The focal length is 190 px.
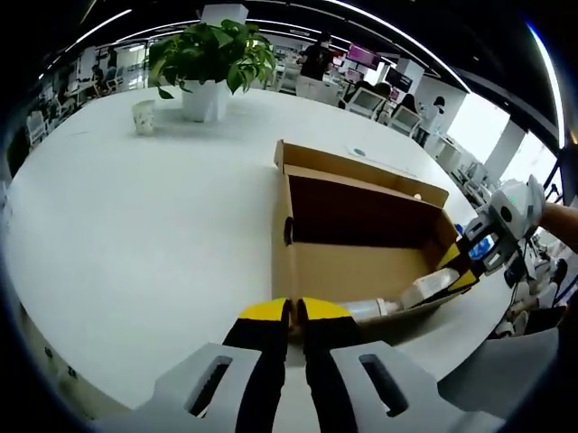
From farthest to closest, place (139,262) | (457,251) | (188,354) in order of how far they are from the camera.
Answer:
(457,251), (139,262), (188,354)

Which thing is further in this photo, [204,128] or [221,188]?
[204,128]

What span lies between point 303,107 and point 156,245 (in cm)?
78.5

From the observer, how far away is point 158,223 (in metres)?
0.217

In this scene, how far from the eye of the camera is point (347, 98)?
2.283 m

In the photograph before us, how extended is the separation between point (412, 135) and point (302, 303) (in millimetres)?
3906

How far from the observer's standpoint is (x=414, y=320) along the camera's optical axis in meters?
0.211

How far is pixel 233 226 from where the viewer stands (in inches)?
9.87

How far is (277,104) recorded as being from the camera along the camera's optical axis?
70.1 centimetres

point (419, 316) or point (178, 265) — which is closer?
point (178, 265)

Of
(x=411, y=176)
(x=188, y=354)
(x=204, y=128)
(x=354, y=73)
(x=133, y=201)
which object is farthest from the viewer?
(x=354, y=73)

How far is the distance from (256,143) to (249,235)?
26.1 centimetres

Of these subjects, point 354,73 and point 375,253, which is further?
point 354,73

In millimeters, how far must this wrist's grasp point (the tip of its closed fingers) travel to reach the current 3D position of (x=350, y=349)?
71

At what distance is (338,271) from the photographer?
0.750ft

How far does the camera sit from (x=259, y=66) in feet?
1.308

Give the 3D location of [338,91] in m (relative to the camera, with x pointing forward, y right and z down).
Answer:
(2.587, 0.692, -2.012)

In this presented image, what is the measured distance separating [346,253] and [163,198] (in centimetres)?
28.8

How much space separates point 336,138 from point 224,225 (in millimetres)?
473

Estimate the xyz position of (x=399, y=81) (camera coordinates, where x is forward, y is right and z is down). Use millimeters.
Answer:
(2675, 2060, -2649)

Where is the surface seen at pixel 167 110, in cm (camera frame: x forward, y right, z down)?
(47.7, -44.4, -36.3)

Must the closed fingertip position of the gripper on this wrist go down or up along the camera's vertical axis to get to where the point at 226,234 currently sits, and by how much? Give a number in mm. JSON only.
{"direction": "up", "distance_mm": 26}

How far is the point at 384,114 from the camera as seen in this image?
2.808 meters

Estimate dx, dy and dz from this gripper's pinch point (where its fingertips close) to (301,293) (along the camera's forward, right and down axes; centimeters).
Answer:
(7.3, 0.9, 3.5)

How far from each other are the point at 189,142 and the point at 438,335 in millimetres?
614

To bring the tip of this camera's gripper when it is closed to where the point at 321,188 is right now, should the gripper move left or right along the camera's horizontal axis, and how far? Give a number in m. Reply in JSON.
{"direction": "right", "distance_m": 0.032}

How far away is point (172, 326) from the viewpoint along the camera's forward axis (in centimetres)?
14.3
